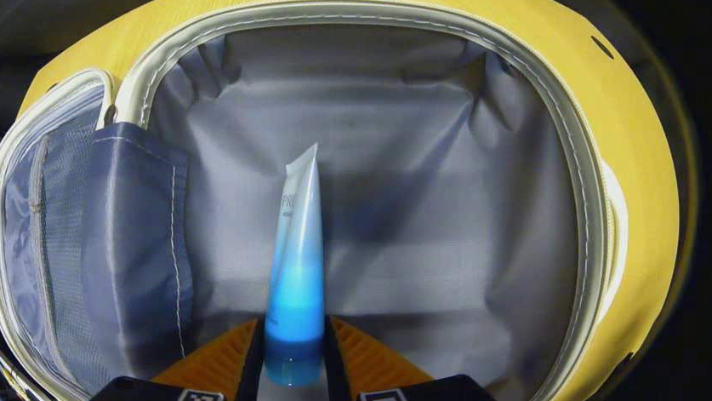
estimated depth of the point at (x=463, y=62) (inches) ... 5.3
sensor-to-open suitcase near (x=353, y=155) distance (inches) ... 5.9
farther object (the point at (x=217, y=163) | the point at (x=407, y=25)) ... point at (x=217, y=163)
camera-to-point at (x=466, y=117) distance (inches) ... 6.2
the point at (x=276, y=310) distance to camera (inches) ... 4.5
